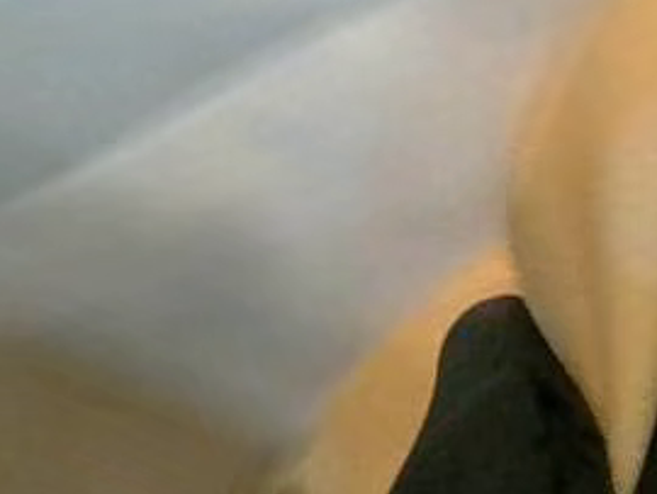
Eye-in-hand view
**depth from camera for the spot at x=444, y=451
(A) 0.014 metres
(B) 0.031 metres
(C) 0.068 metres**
(C) 0.068 metres

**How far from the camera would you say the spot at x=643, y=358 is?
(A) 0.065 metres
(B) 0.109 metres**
(A) 0.065 metres

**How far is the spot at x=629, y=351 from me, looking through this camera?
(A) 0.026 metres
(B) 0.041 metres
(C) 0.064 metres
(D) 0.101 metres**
(C) 0.064 metres

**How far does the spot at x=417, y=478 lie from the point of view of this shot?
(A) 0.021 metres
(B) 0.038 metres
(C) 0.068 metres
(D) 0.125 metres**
(C) 0.068 metres

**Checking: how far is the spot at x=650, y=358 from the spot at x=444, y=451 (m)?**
0.016 metres.

